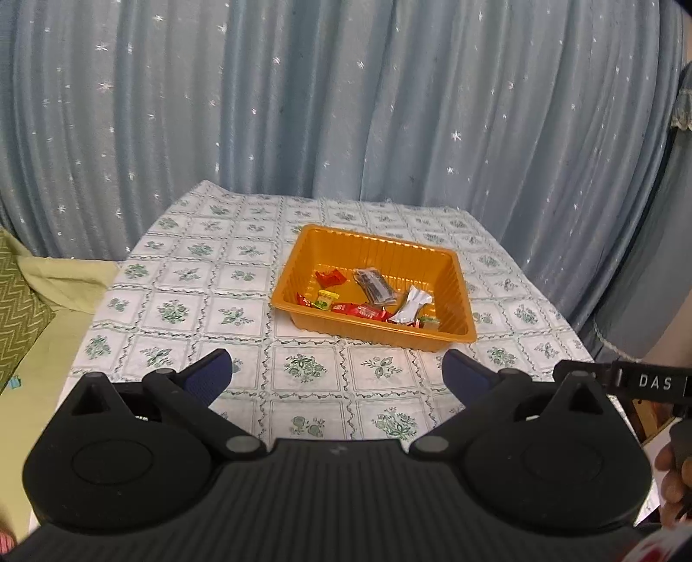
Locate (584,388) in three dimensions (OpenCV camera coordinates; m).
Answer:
(0.072, 0.034, 0.070)

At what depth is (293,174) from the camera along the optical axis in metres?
0.871

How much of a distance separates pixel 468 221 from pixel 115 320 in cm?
84.9

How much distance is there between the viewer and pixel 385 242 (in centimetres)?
55.0

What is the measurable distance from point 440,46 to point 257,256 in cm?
71.9

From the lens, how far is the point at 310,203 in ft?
2.645

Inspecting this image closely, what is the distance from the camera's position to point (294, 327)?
458mm

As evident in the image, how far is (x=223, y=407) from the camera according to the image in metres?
0.336

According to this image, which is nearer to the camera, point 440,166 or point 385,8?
point 385,8

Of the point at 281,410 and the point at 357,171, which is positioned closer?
the point at 281,410

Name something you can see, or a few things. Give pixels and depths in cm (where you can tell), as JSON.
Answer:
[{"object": "table", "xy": [195, 303], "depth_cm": 46.3}, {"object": "silver-white packet", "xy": [413, 305], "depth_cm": 48.9}, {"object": "grey packet", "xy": [374, 285], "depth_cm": 51.4}, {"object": "green-yellow cushioned seat", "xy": [26, 298]}, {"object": "orange tray", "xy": [392, 249], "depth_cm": 55.3}]

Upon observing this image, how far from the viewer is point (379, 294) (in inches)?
19.80

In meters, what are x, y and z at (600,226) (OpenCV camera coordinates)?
(1.109, -0.199, 1.014)

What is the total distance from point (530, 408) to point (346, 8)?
81.1cm

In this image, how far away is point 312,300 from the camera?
50.2 cm

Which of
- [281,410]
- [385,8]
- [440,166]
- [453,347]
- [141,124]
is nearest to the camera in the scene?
[281,410]

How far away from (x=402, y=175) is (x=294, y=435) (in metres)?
0.772

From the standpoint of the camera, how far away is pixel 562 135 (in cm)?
76.4
